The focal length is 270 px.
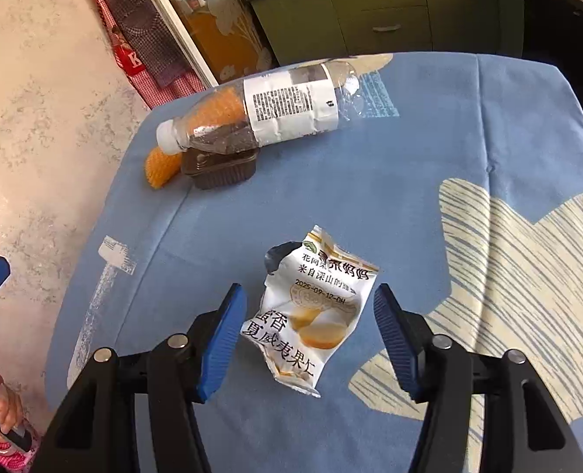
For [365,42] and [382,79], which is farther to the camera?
[365,42]

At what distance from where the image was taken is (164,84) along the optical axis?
2.846ft

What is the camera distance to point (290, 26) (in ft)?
3.583

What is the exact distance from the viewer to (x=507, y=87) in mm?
165

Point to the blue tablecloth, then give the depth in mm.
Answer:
[400,182], 178 mm

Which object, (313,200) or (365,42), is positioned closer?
(313,200)

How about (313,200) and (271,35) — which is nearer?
(313,200)

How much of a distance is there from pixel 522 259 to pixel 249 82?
23.3 cm

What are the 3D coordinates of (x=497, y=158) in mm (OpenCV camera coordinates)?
(156, -58, 153)

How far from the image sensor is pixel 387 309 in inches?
3.92

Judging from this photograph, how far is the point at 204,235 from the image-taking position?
224 mm

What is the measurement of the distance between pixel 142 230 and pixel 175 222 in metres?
0.056

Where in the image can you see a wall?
(29, 113)

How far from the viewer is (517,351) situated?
60 millimetres

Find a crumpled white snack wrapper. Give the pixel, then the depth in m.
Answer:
[312, 317], 0.131 m

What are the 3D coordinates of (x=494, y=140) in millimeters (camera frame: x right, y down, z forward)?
(164, -76, 160)

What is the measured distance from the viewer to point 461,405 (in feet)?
0.158

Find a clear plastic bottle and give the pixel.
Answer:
(277,108)

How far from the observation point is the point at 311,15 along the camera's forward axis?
1.011 metres

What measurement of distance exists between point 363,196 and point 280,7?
140.1 cm

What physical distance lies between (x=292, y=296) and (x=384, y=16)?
1439 mm

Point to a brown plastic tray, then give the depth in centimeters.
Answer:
(221,169), 21.4 centimeters
